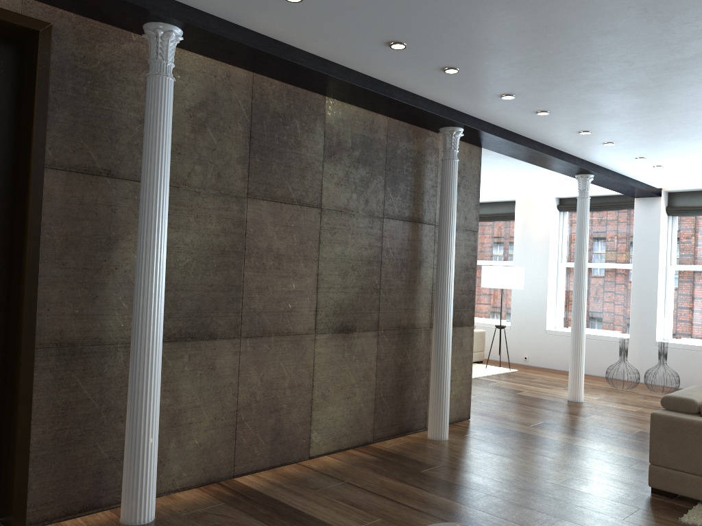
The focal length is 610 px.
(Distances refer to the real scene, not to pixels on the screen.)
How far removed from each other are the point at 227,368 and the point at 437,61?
2.59 meters

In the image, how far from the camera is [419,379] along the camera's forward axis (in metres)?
5.82

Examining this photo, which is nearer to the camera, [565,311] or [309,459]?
[309,459]

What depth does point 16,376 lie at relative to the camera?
3351 millimetres

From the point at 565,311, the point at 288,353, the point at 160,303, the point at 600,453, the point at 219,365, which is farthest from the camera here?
the point at 565,311

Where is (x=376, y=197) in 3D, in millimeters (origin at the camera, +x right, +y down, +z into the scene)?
(225, -574, 5331)

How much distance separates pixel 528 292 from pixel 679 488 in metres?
6.70

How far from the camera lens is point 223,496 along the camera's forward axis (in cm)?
397

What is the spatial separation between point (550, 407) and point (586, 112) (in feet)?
12.0

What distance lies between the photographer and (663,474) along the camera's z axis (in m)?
4.34

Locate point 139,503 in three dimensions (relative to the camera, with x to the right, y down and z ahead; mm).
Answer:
(-1213, 1382, 3488)

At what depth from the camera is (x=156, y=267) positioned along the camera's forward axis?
3.53 metres

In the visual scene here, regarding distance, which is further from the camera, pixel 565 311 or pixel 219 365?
pixel 565 311

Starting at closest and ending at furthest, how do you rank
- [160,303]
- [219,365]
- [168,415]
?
[160,303] < [168,415] < [219,365]

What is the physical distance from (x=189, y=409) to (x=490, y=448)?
108 inches

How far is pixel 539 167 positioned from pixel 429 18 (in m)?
4.87

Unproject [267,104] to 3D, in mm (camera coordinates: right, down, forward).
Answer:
(-611, -1164, 4458)

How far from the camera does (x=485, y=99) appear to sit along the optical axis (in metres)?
5.06

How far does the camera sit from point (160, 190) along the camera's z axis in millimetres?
3542

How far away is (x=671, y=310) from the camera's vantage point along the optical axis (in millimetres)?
9473

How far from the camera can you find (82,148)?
3.52m

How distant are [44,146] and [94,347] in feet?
3.88

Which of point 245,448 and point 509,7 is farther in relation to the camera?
point 245,448
